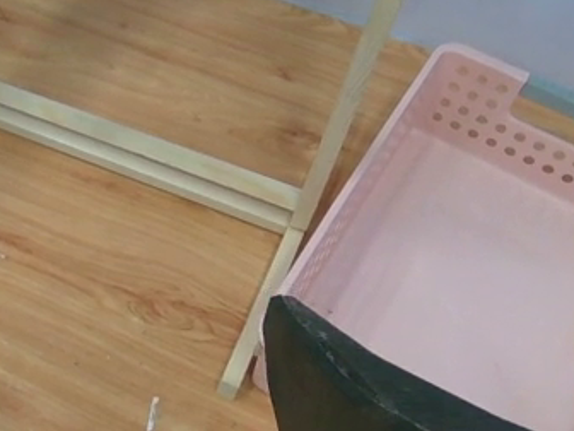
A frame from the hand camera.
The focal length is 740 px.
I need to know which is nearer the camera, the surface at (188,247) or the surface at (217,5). surface at (188,247)
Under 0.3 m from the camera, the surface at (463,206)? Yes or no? No.
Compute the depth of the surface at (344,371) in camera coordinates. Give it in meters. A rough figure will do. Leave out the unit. 0.11
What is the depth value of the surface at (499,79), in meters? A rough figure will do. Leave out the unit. 0.57
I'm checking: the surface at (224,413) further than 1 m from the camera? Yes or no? No.
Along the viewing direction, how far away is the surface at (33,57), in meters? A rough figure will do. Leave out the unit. 0.59
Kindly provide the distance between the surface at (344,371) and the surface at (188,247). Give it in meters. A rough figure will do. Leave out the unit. 0.43
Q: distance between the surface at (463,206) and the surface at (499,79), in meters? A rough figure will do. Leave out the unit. 0.09
